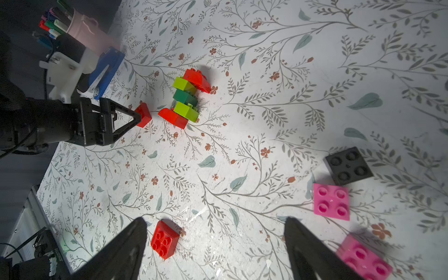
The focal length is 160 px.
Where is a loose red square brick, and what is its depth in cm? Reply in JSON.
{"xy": [164, 239], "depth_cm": 24.6}
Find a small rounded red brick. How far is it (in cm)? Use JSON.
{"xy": [143, 117], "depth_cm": 34.2}
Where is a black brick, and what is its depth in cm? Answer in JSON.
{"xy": [348, 166], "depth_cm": 17.2}
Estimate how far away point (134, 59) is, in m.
0.437
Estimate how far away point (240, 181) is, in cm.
23.8
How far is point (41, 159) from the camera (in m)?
0.534
